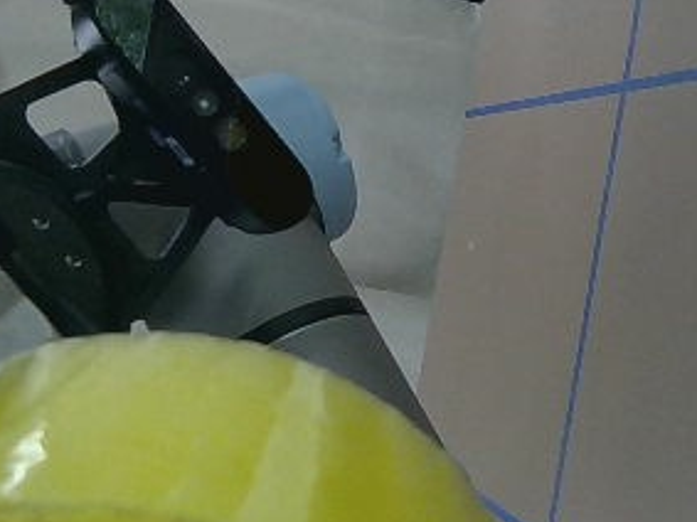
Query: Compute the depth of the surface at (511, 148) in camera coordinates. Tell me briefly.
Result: I'd say 1210 mm.
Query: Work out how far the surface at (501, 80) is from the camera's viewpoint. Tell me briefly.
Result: The surface at (501, 80) sits about 1265 mm away.
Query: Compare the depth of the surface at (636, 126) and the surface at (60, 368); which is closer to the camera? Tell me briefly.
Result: The surface at (60, 368) is closer.
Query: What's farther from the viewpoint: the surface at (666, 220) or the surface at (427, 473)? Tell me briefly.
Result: That would be the surface at (666, 220).
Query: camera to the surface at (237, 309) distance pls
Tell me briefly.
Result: Roughly 380 mm from the viewpoint.
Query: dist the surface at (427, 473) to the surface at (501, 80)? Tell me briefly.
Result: Roughly 1165 mm in a straight line.
